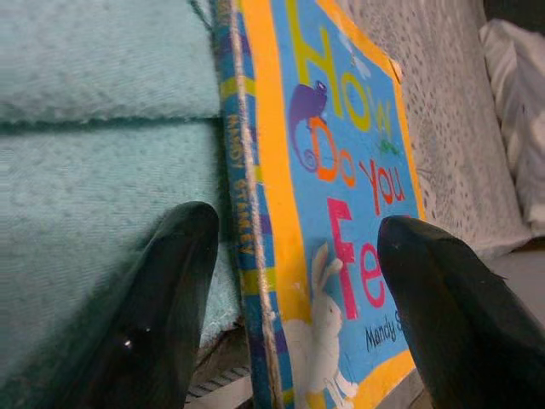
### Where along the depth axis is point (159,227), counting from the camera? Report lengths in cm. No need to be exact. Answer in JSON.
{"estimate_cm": 9}

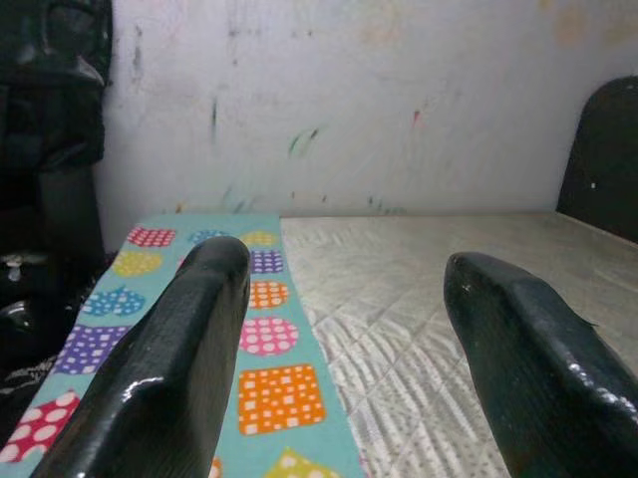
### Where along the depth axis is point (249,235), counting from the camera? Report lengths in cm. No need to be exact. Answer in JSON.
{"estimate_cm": 128}

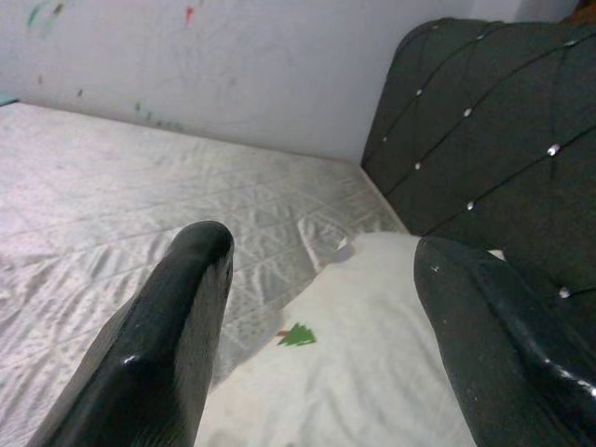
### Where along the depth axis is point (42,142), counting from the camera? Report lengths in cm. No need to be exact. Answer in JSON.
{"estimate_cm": 103}

